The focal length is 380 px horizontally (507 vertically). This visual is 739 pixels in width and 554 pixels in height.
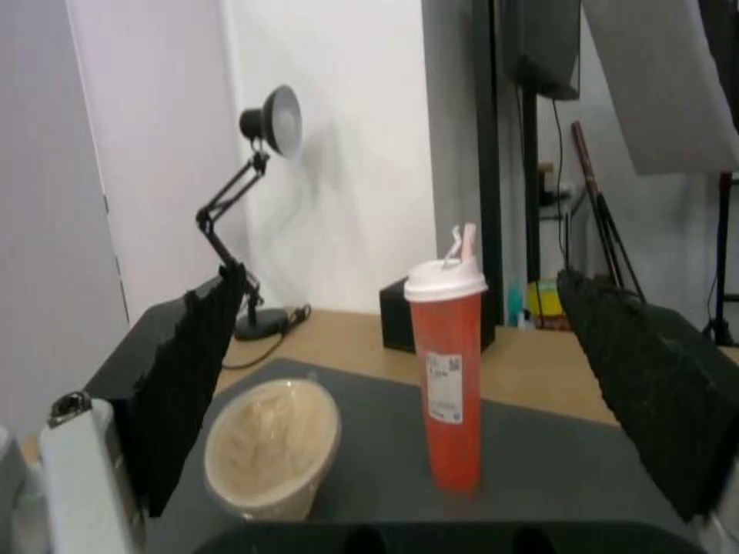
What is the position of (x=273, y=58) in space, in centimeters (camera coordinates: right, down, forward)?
(-27.9, -46.8, 107.1)

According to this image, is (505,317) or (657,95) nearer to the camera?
(505,317)

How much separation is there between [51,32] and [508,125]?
131.1 centimetres

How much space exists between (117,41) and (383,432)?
112.2cm

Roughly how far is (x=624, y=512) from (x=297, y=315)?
0.789 meters

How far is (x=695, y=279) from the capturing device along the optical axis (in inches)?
92.64

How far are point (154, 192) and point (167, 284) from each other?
0.717ft

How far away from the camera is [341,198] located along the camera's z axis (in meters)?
1.012

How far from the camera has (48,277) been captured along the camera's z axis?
1003 mm

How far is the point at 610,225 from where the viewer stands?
8.054 feet

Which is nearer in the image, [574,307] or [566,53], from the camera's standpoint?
[574,307]

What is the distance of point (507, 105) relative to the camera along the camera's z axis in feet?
3.887

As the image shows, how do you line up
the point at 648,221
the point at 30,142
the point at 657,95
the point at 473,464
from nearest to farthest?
the point at 473,464 → the point at 30,142 → the point at 657,95 → the point at 648,221

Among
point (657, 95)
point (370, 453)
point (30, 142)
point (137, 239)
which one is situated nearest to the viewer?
point (370, 453)

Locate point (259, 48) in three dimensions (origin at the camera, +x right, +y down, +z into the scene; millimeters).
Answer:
(-329, -501, 1097)

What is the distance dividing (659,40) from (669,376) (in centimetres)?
173.5

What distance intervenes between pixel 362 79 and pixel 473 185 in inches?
14.55

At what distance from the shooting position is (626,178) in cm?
247.5

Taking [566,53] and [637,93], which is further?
[637,93]

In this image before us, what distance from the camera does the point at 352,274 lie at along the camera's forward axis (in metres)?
1.032

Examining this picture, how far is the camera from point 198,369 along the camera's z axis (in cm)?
9.1

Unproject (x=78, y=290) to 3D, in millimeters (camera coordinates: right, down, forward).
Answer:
(-835, 33, 1058)

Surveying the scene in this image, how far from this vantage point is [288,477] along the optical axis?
0.443 metres
